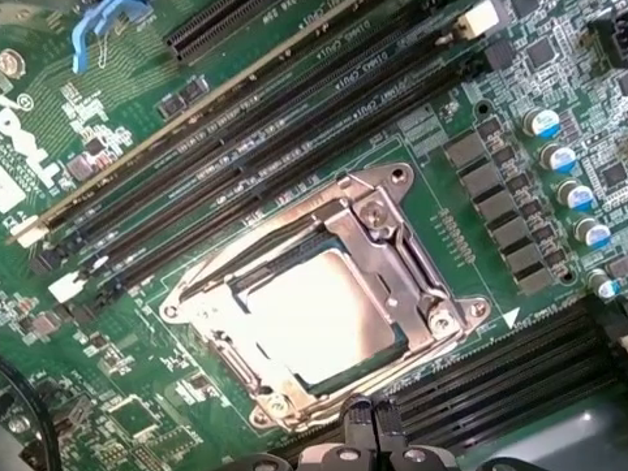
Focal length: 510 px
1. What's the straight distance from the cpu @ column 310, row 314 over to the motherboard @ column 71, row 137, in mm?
97 millimeters
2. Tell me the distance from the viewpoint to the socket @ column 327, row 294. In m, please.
The socket @ column 327, row 294 sits about 0.17 meters away.
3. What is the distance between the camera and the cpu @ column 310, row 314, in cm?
That's 18 centimeters.
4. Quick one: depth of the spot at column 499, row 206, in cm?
Roughly 16 centimeters.
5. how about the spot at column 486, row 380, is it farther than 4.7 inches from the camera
Yes.
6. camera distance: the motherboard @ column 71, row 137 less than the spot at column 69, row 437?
Yes.
